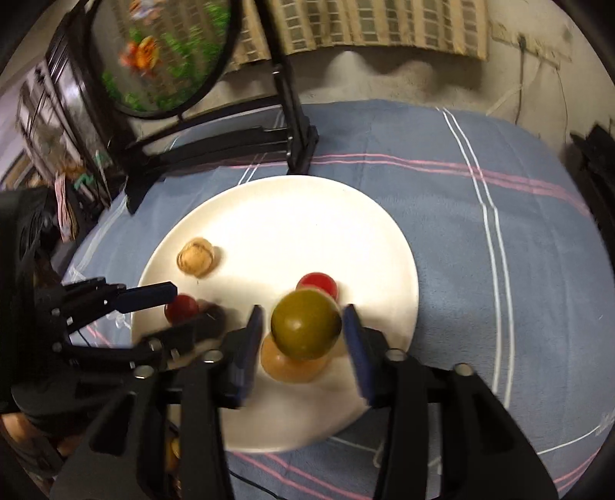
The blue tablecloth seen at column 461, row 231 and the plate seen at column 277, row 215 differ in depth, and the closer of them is the blue tablecloth.
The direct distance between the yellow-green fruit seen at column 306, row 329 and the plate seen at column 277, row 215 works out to 16.3 centimeters.
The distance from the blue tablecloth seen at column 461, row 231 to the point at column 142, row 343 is 25.3 centimeters.
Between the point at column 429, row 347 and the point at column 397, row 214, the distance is 12.7 centimeters.
